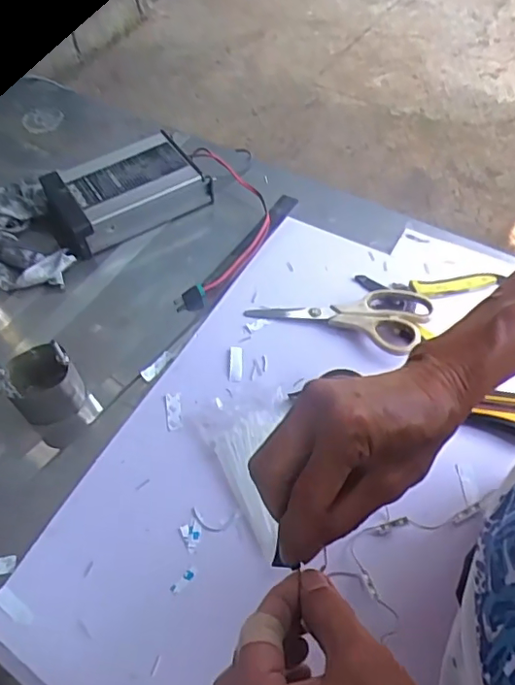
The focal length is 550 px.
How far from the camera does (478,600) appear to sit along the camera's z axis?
299 millimetres

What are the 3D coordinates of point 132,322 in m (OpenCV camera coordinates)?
(-0.137, -0.022, 0.604)

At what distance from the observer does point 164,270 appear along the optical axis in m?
0.654

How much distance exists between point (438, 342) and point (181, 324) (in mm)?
319

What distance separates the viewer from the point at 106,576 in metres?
0.438

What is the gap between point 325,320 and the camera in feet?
1.885

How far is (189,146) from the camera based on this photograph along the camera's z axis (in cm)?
75.7

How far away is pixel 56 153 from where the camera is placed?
818 mm

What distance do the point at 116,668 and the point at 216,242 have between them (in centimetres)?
45.8

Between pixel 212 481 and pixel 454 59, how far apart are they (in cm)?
253.2

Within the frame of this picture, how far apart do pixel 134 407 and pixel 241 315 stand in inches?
5.92

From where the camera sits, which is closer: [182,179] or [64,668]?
[64,668]

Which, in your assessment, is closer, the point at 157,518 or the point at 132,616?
the point at 132,616

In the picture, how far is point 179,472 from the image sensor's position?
490 mm

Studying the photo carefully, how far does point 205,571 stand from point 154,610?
4.8cm

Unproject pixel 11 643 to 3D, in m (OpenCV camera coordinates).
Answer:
(-0.184, 0.225, 0.410)

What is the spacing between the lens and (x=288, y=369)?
547 mm

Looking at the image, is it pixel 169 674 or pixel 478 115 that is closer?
pixel 169 674

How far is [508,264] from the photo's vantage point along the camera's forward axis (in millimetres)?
626

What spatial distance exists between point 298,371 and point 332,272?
0.142 m

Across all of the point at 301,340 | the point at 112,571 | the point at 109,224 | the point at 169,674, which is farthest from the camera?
the point at 109,224

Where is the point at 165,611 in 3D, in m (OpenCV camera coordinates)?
(-0.071, 0.208, 0.424)

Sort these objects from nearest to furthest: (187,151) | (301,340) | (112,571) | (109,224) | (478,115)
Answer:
(112,571) → (301,340) → (109,224) → (187,151) → (478,115)
